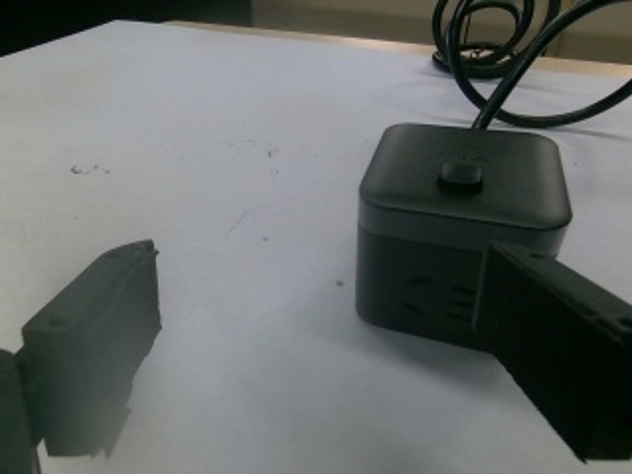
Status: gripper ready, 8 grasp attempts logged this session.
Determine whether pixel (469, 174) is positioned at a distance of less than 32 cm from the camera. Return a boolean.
True
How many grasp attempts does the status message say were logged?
8 grasp attempts
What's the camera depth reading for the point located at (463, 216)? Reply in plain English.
The point located at (463, 216) is at a depth of 13 cm.
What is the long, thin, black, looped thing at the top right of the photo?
A cable
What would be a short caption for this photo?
Gripper near a black power strip
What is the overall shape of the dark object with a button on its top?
A cube with rounded corners
